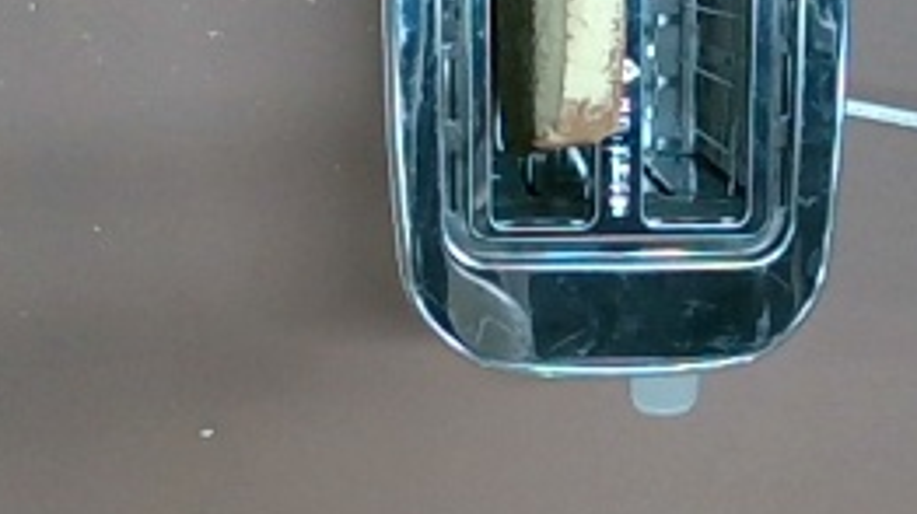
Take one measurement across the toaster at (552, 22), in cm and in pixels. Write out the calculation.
Actual span ~ 15.3 cm
Edges: (386, 22), (845, 22)
Apparent span = 845 - 386 = 459 px
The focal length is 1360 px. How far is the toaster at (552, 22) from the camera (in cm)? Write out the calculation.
Distance = focal length * actual span / apparent span = 1360 * 15.3 / 459 = 45.3 cm
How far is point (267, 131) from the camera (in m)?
0.641
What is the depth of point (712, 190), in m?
0.556
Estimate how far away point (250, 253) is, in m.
0.651
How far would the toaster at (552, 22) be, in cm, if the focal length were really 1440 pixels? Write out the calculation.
Distance = focal length * actual span / apparent span = 1440 * 15.3 / 459 = 48.0 cm
